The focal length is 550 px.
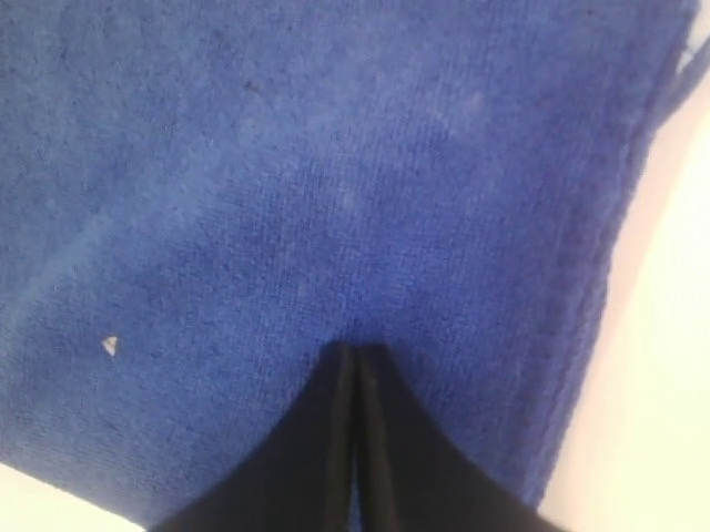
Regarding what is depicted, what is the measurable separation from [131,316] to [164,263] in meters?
0.02

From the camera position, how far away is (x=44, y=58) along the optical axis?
12.5 centimetres

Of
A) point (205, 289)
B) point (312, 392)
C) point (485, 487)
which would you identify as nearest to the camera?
point (485, 487)

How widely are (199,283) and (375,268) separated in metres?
0.04

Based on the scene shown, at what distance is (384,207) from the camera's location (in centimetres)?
11.1

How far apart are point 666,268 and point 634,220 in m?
0.01

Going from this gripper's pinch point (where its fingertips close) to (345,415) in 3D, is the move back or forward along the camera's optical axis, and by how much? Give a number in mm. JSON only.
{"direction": "back", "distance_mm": 31}

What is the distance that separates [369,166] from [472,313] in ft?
0.12

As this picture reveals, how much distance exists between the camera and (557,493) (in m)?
0.11

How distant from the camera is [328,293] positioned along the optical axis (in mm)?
116

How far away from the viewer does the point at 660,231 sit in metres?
0.10

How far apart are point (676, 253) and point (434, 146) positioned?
0.160 feet

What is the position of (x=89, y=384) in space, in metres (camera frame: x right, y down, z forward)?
(-0.063, 0.034, 0.132)

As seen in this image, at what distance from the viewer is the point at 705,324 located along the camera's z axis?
0.10 m

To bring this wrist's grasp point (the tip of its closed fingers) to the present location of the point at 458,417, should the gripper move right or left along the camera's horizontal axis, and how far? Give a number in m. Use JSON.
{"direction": "right", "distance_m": 0.022}

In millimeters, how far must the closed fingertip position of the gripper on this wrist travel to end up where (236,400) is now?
26

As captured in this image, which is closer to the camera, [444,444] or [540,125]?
[444,444]

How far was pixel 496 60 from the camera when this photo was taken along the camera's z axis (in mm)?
103

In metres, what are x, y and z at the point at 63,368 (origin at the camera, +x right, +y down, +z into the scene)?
(-0.070, 0.031, 0.133)

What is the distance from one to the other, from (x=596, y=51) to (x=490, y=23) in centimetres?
1.9

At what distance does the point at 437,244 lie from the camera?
0.359 ft

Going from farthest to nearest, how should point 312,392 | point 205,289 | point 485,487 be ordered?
1. point 205,289
2. point 312,392
3. point 485,487

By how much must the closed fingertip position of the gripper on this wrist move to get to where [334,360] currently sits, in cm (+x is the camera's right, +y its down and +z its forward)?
(-0.3, -0.9, -1.4)

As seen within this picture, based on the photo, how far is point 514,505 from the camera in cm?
6.4

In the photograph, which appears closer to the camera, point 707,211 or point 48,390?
point 707,211

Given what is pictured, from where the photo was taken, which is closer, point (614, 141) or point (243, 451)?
point (614, 141)

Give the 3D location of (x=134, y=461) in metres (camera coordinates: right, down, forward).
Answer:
(-0.052, 0.052, 0.131)
